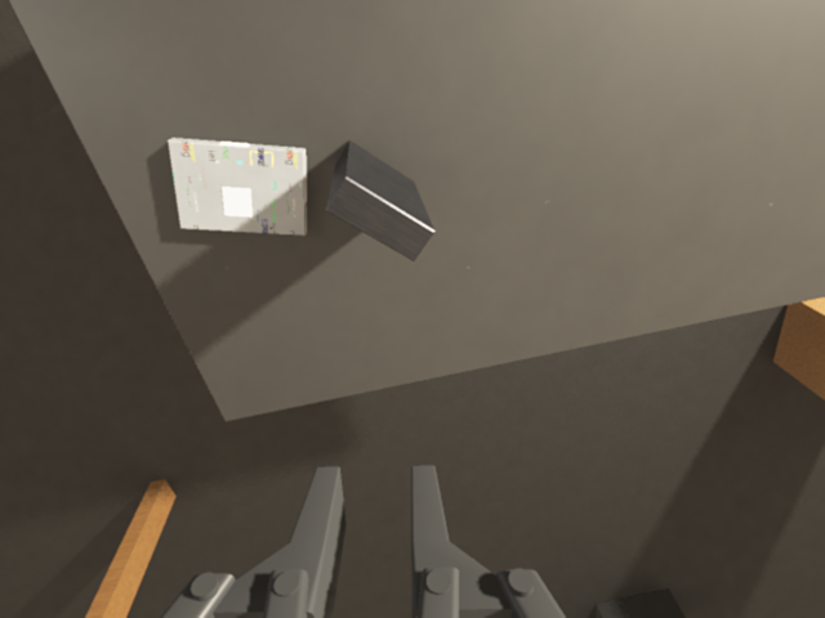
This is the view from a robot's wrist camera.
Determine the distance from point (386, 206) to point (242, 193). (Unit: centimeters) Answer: ~17 cm.
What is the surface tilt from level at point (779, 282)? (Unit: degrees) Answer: ~0°.
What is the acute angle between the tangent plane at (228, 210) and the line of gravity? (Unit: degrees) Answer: ~90°.
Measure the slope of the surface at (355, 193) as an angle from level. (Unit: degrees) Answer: ~1°.
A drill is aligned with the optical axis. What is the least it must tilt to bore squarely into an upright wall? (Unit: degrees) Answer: ~60°.
